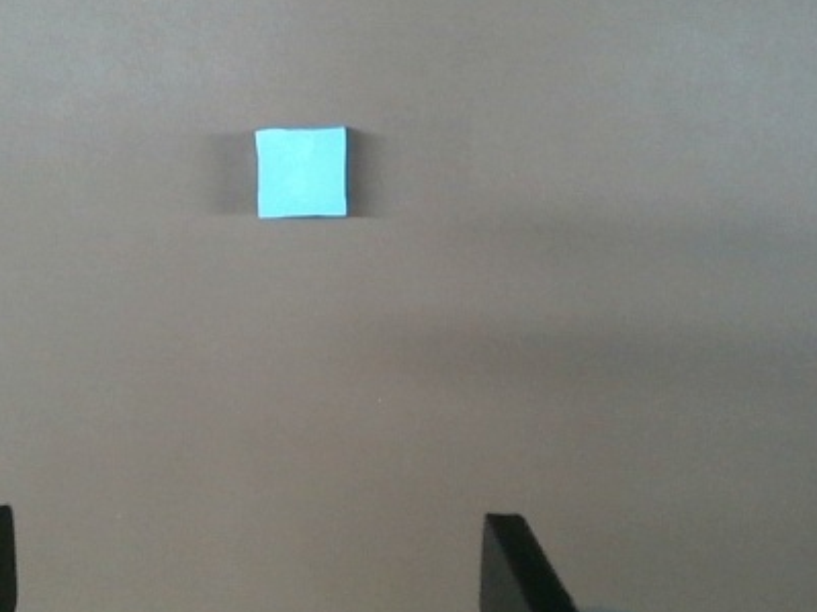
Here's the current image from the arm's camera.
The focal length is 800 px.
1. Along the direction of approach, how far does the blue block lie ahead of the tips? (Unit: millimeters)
about 381 millimetres
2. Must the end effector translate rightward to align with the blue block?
yes
